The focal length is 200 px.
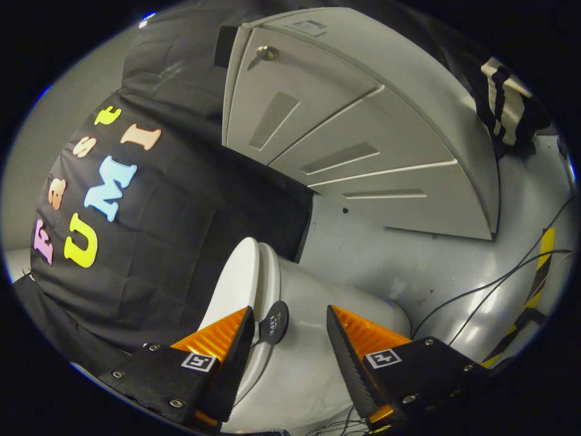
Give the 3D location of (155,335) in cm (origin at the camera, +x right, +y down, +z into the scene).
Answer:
(-72.4, 70.3, 68.7)

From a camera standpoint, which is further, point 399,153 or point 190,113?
point 190,113

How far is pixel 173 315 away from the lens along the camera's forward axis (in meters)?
0.761

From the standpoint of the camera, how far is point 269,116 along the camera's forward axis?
215mm

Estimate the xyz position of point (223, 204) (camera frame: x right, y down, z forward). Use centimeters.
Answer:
(-34.2, -8.2, 97.4)

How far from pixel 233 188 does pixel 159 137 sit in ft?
1.952

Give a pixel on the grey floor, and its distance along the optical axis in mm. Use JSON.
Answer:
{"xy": [414, 266], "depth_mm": 435}

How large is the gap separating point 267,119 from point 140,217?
3.035 feet

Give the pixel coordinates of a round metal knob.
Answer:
(265,53)

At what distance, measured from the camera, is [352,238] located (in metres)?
0.712

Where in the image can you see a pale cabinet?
(359,151)

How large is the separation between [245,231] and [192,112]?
2.777ft

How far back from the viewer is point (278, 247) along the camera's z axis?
1.063 meters

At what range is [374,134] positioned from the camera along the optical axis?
0.543 ft

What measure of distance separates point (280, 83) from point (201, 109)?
103.1 centimetres

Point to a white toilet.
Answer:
(316, 339)

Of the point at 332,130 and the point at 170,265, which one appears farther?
the point at 170,265

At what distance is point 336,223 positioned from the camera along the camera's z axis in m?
0.847

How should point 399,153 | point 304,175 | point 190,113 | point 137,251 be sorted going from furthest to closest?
point 190,113 > point 137,251 > point 304,175 > point 399,153

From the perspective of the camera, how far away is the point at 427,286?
372mm

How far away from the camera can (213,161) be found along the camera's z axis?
0.982 metres
